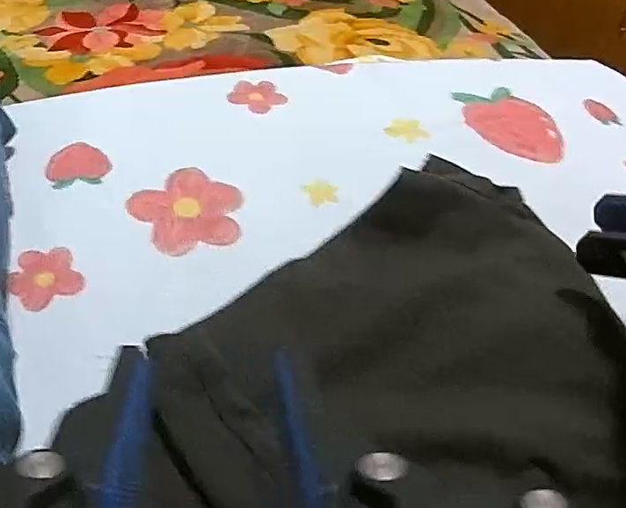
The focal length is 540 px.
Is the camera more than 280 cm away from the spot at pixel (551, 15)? No
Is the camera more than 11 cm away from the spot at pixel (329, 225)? Yes
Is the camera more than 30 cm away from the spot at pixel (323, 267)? No
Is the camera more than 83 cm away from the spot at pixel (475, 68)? No
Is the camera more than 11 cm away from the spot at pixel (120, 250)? Yes
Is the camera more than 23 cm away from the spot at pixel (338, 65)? Yes
